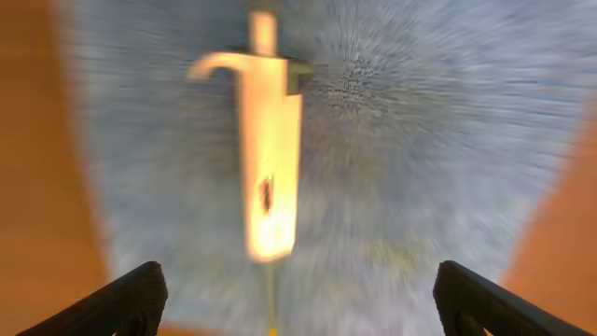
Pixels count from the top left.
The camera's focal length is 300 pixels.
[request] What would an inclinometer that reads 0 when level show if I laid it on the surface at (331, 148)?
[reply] 0°
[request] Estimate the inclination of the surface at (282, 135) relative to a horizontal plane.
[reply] 41°
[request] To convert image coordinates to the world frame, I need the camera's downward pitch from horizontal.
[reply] 66°
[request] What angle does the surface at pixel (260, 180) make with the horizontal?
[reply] 1°
